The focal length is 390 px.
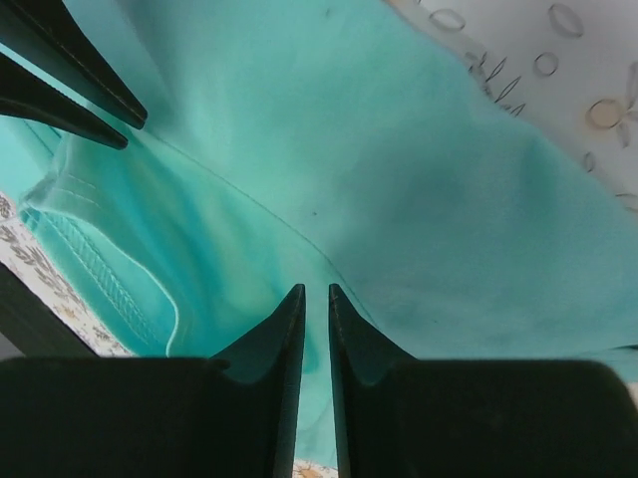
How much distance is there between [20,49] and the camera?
0.123 metres

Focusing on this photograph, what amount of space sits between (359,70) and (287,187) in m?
0.053

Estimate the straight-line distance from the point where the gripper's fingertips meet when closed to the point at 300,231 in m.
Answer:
0.031

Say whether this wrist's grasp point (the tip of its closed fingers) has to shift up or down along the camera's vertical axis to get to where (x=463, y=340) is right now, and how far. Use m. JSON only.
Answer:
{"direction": "down", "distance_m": 0.021}

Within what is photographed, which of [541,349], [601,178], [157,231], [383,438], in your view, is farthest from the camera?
[157,231]

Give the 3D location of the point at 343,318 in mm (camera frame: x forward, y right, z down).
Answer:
(107, 7, 20)

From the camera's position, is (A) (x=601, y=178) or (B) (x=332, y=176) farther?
(B) (x=332, y=176)

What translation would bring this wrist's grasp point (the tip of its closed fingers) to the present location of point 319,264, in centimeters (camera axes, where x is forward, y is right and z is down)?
(2.3, 0.1, -1.0)

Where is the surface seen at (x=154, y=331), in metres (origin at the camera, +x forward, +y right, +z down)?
(0.168, -0.071, 0.038)

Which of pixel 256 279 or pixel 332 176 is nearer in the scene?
pixel 332 176

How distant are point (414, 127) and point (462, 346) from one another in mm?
91

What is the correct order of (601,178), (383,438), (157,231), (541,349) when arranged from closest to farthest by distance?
1. (383,438)
2. (601,178)
3. (541,349)
4. (157,231)

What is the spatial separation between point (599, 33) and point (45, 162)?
25.9 centimetres

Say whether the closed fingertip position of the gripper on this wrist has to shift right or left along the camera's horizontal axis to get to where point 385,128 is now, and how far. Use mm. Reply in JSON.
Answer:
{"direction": "right", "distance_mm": 24}

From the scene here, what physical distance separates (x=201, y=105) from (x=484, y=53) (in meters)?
0.106

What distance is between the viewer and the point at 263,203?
0.168 m

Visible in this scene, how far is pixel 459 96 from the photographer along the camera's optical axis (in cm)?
12.4

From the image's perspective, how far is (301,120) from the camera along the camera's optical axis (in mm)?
147

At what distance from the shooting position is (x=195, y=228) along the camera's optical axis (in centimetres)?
18.1

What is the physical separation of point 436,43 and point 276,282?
117mm

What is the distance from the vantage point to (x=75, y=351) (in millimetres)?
361

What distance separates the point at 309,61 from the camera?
0.136 metres

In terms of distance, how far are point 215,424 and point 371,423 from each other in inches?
0.76

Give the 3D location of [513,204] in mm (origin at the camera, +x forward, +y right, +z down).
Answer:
(130, 65, -13)

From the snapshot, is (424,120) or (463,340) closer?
(424,120)

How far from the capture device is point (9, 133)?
22.0cm

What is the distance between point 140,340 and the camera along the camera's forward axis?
0.167m
